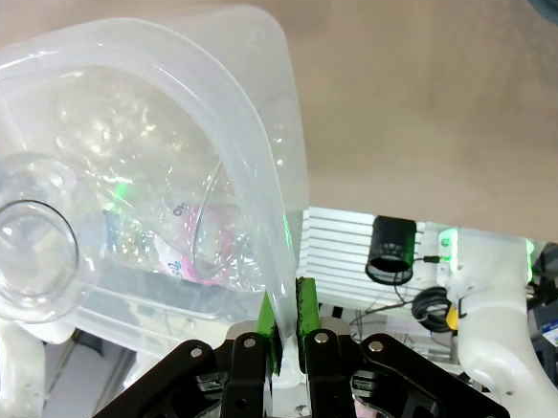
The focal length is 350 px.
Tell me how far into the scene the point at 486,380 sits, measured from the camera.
Roughly 35.9 cm.
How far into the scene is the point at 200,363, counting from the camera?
Roughly 9.7 cm.
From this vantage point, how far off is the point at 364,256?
Roughly 68.2 cm.
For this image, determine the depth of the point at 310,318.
Roughly 12.2 cm.
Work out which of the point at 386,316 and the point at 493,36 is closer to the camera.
The point at 493,36.
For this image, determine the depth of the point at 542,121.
Roughly 24.5 cm.
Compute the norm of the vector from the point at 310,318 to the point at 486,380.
Roughly 39.8 cm.
